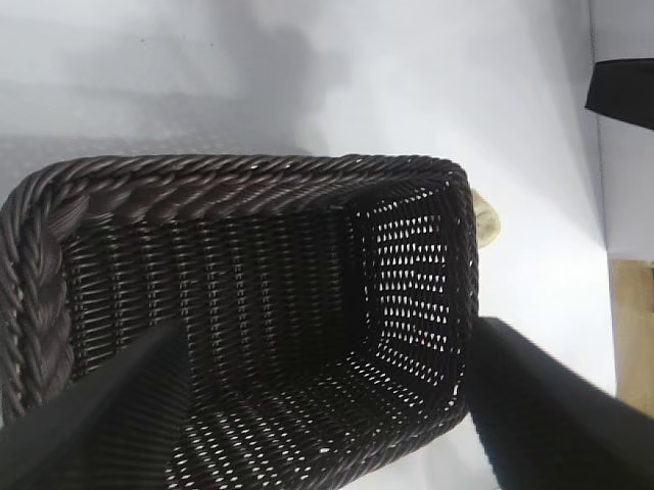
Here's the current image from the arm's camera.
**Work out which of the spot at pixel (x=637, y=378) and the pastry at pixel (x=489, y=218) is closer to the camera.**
The pastry at pixel (x=489, y=218)

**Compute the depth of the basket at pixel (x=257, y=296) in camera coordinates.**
Approximately 36.2 cm

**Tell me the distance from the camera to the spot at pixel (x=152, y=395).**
Approximately 8.2 cm

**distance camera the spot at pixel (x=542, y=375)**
Approximately 9.9 cm

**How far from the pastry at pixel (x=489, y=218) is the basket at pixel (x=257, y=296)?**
Approximately 22.5 cm

